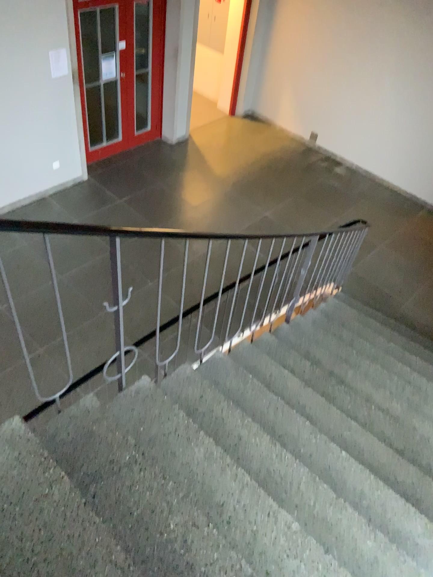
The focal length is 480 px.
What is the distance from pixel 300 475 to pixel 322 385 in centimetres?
97

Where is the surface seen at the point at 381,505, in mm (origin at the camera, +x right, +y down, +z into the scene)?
(775, 1042, 2242)

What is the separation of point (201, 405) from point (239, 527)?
65cm

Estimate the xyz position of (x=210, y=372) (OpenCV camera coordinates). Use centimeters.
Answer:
(-3, 50, 268)

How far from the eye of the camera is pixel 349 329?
4195mm

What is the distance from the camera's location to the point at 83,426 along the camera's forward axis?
1879 millimetres

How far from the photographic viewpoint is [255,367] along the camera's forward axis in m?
2.93

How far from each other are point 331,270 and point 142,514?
294cm

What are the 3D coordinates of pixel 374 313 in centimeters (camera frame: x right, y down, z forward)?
(163, 32, 492)

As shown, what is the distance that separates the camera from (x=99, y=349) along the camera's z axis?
4492 mm

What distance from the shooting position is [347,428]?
2742 mm

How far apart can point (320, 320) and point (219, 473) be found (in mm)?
2322

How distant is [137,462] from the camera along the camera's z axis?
1.85 m

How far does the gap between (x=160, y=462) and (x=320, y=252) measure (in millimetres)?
2372

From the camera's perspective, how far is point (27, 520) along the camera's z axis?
4.83ft

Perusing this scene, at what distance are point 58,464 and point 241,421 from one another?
0.98m

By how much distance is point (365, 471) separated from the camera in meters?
2.44

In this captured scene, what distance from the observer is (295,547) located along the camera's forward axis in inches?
70.9
